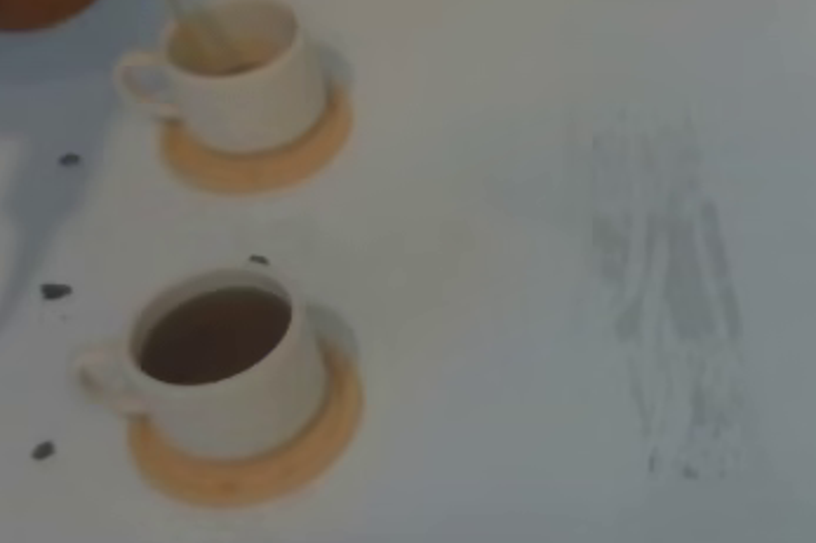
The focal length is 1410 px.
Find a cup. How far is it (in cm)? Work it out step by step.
Location: (219, 360)
Edge pixels: (151, 421), (304, 308)
Size in pixels = sqrt((304 - 151)**2 + (421 - 308)**2) = 190 px
Real size ~ 5.4 cm
Depth = focal length * real size / size in pixels = 1410 * 5.4 / 190 = 40.1 cm
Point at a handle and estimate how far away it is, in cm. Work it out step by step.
Location: (99, 372)
Edge pixels: (90, 348), (120, 412)
Size in pixels = sqrt((120 - 90)**2 + (412 - 348)**2) = 71 px
Real size ~ 2.1 cm
Depth = focal length * real size / size in pixels = 1410 * 2.1 / 71 = 41.7 cm
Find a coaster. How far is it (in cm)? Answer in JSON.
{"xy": [186, 478], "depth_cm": 42.4}
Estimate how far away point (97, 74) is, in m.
0.570
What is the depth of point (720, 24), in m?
0.558
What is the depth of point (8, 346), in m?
0.472
